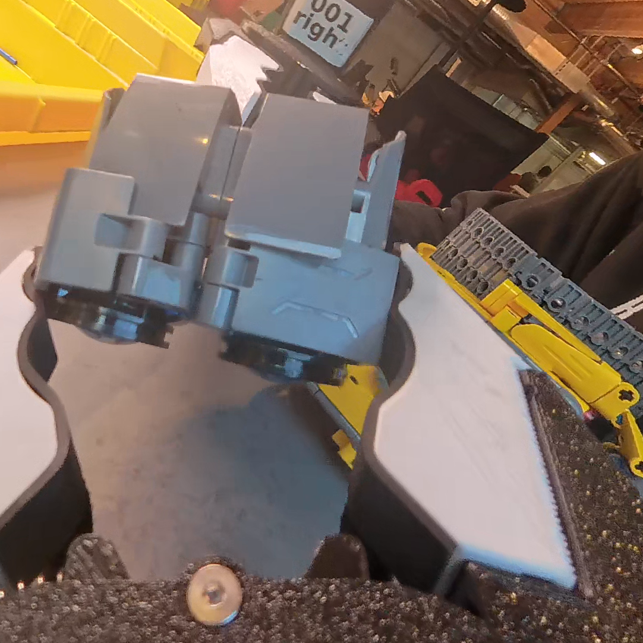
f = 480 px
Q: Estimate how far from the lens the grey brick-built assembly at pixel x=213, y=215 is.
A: 10.4 cm
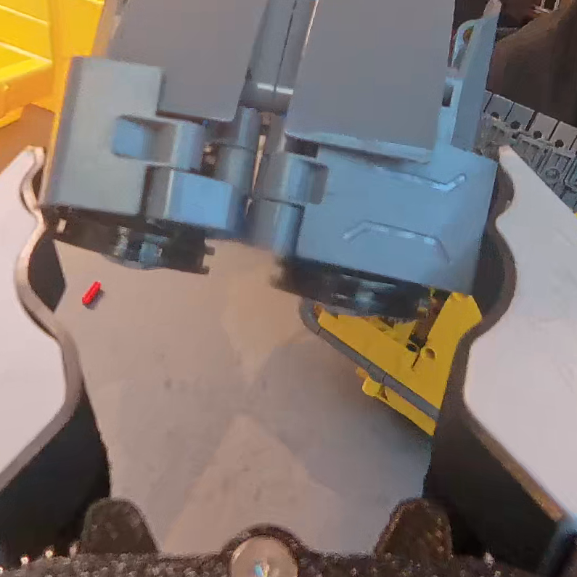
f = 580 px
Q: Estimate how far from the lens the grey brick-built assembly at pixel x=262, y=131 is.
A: 10.5 cm
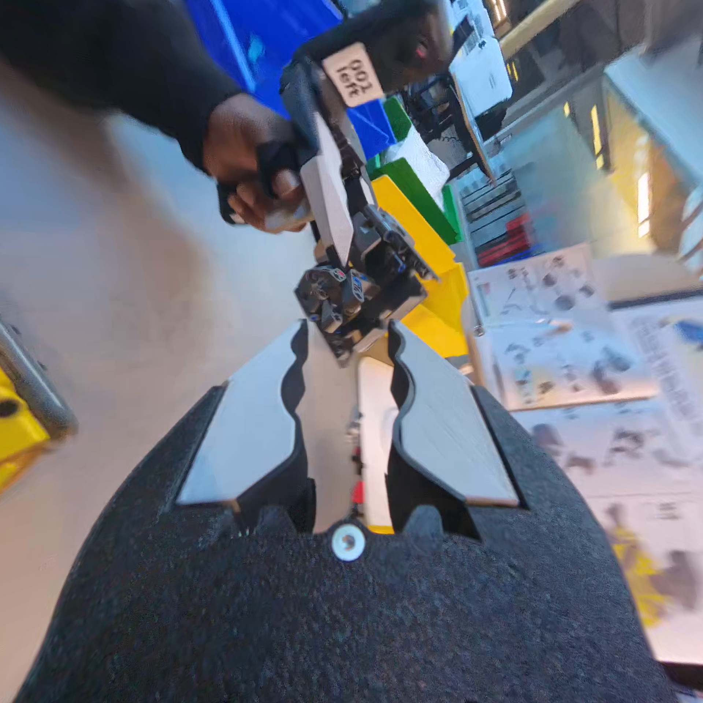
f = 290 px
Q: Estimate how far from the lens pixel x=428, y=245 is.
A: 57.2 cm
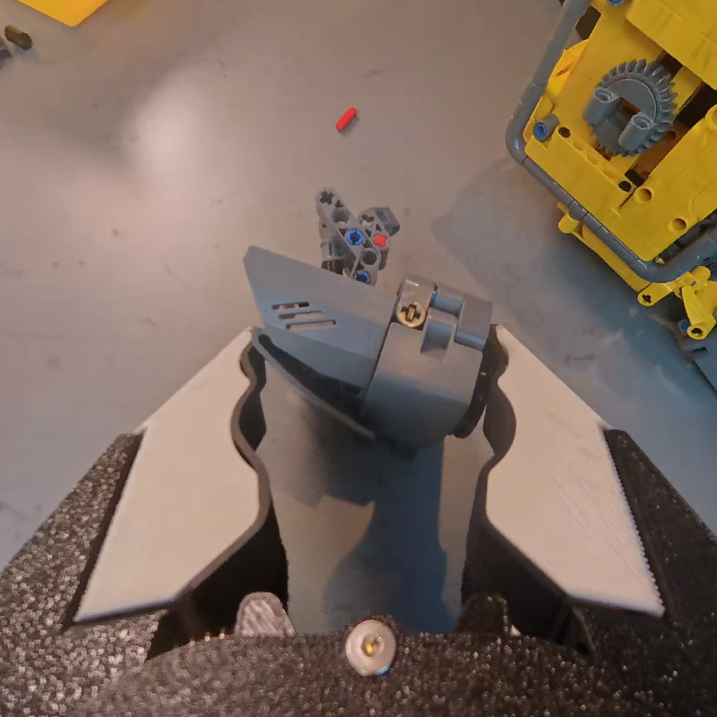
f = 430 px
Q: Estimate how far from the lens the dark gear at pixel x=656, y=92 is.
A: 13.7 cm
